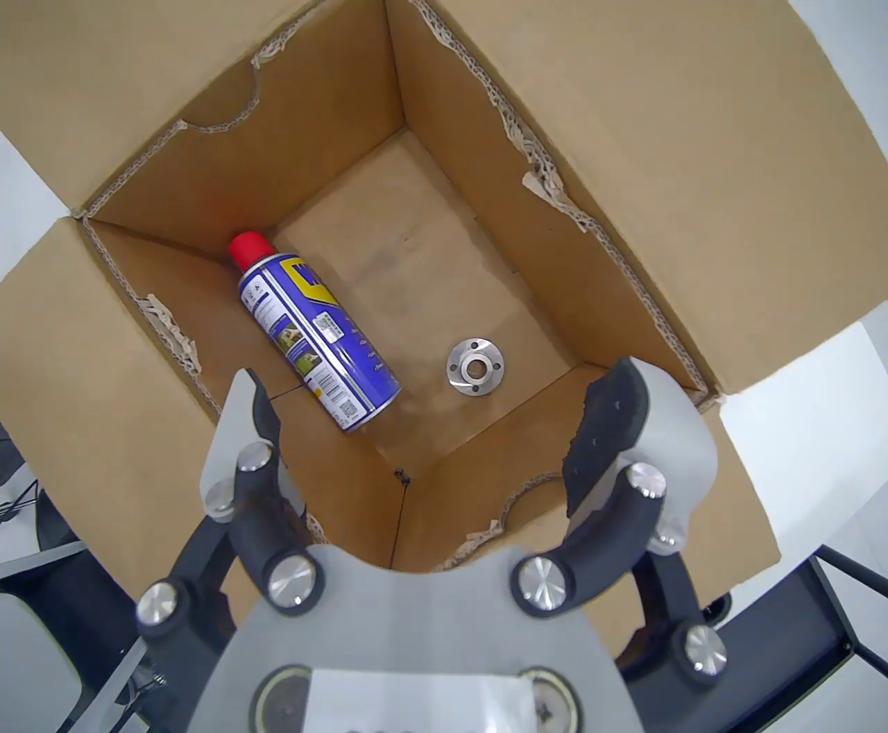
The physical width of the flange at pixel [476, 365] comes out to fifty-eight millimetres.
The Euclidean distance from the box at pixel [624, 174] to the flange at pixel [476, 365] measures two hundred five millimetres.
